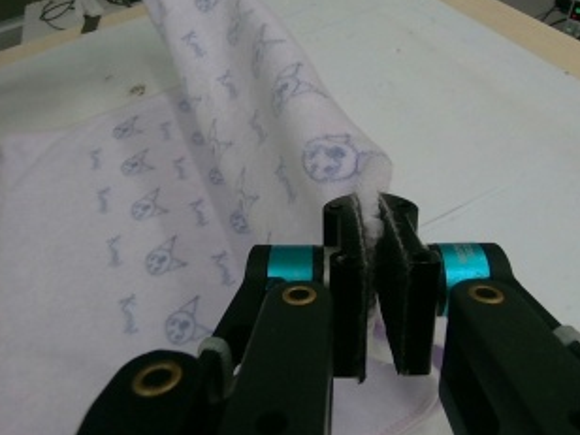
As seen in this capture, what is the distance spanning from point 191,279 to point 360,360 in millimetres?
194

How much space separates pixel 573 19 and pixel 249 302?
1.645 m

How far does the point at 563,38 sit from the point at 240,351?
0.457m

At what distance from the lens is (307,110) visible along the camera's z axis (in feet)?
0.547

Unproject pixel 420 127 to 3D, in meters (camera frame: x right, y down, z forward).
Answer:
(0.102, -0.071, 0.312)

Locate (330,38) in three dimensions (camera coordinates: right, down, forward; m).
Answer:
(0.042, -0.184, 0.418)

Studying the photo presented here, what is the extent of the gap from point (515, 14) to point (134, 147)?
0.405 metres

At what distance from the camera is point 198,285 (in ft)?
0.853

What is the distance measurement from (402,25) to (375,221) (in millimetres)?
365

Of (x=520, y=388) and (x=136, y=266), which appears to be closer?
(x=520, y=388)

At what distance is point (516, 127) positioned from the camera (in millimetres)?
294

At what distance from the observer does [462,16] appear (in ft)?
1.329

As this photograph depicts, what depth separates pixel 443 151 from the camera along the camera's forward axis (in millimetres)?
292

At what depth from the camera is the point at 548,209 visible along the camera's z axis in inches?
9.66

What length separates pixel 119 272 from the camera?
27.9 cm

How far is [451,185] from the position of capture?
0.271 m

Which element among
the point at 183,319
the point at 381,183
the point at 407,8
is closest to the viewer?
the point at 381,183

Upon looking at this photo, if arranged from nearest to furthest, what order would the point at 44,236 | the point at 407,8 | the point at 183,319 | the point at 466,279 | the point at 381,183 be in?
the point at 466,279 < the point at 381,183 < the point at 183,319 < the point at 44,236 < the point at 407,8

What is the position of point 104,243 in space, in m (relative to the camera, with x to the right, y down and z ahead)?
(-0.129, 0.019, 0.298)

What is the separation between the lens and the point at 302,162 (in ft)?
0.531

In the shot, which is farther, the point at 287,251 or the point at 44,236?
the point at 44,236

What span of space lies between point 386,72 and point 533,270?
0.220m
